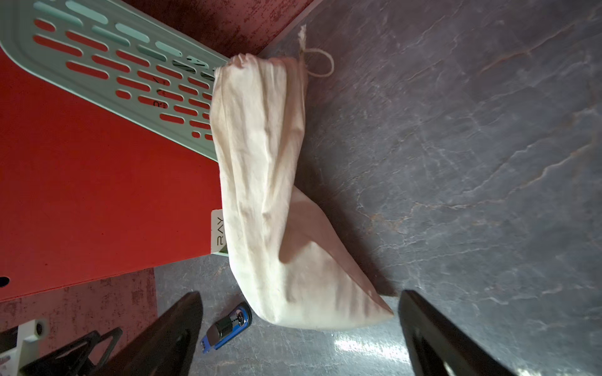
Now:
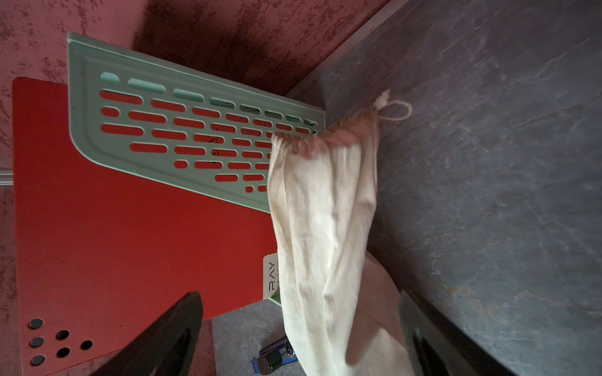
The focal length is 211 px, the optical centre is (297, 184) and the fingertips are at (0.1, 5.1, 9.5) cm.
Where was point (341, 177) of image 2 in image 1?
[271, 94]
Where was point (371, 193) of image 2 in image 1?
[300, 122]
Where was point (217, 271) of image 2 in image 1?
[162, 219]
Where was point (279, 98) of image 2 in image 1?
[226, 60]
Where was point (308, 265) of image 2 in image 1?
[247, 184]
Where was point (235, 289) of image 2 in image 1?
[182, 239]
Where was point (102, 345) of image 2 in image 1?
[21, 283]
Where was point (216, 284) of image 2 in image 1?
[160, 232]
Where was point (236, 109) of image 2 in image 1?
[183, 59]
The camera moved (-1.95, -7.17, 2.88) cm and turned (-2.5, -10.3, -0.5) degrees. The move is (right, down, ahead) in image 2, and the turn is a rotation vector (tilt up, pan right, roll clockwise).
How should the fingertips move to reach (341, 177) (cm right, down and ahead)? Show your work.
Same point in image 1: (271, 94)
Lens distortion: small, but non-square pixels can throw off triangulation
Depth by eye ~ 14.2 cm
Right of the camera = (x - centre x) * depth / focal length = (341 - 297) * 14.2 / 211 = 3.0 cm
Down from the camera = (y - centre y) * depth / focal length = (177 - 184) * 14.2 / 211 = -0.5 cm
From the fingertips = (right, down, depth) - fingertips = (3.0, -0.5, 14.2) - (0.1, 5.1, 9.5) = (2.9, -5.6, 4.7) cm
Between the fingers? no
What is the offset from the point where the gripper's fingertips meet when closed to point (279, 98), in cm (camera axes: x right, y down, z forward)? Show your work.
Same point in image 1: (226, 60)
Lens distortion: small, but non-square pixels can throw off triangulation
Depth by eye ~ 26.8 cm
Right of the camera ~ -2.3 cm
Down from the camera ~ -10.1 cm
From the fingertips = (right, down, depth) - fingertips = (-2.3, -10.1, 26.8) - (0.1, 5.1, 9.5) = (-2.4, -15.2, 17.3) cm
Between the fingers? no
